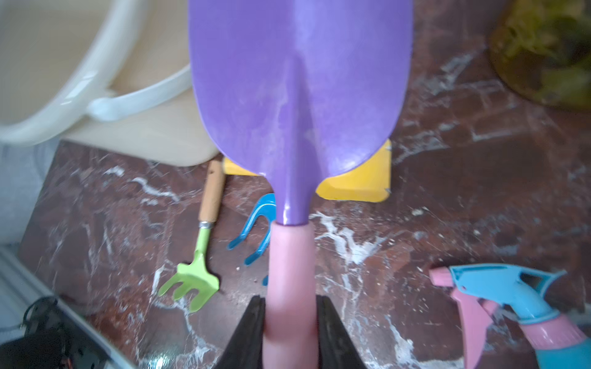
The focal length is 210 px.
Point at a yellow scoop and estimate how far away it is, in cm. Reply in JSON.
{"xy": [364, 185], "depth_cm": 22.4}
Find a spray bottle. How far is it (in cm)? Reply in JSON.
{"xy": [516, 286], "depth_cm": 17.4}
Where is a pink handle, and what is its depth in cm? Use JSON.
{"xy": [290, 336], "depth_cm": 7.1}
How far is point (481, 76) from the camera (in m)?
0.222
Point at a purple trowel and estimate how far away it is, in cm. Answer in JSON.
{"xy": [300, 68], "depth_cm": 7.2}
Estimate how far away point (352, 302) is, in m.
0.226
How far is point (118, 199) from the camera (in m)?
0.370
